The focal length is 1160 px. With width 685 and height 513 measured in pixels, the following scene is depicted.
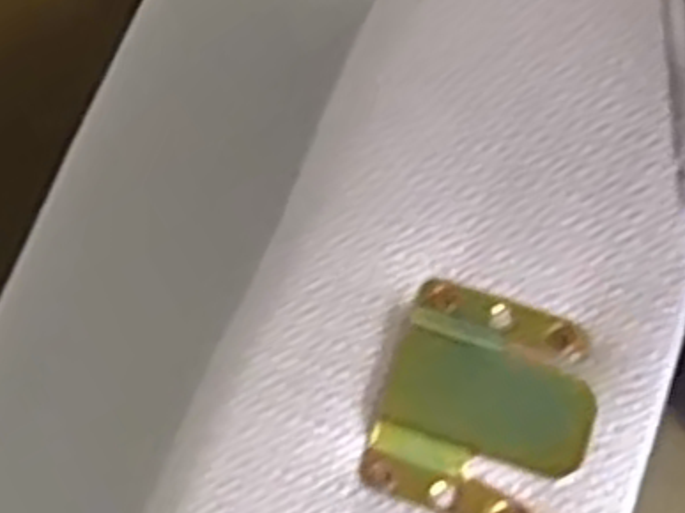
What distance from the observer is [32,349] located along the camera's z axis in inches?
50.64

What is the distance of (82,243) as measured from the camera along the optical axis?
132.1 cm

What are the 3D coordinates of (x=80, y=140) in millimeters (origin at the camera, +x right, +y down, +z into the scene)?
(-306, -136, 1336)

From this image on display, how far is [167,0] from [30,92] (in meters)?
0.290

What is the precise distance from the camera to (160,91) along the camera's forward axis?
1.354 meters

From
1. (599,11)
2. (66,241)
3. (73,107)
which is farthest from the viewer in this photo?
(73,107)

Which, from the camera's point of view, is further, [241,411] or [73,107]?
[73,107]

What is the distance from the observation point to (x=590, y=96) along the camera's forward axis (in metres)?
0.421

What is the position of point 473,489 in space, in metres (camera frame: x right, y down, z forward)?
(0.041, 0.074, 0.374)

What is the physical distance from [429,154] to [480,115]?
0.077ft

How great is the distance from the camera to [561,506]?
370 millimetres

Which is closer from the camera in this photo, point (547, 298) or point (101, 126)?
point (547, 298)

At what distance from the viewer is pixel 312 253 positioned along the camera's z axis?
15.81 inches

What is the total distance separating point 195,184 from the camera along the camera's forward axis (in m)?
1.364

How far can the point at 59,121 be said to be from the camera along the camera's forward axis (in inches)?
61.13

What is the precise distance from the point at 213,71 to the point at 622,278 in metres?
1.020

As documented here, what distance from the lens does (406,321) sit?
0.393 meters

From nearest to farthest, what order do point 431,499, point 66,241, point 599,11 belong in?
point 431,499, point 599,11, point 66,241

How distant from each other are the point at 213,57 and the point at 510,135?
99.0 centimetres

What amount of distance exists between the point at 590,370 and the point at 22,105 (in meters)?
1.263

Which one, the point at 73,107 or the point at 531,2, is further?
the point at 73,107

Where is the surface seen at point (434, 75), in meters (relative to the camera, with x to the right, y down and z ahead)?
(0.033, -0.066, 0.426)

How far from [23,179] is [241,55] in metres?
0.371
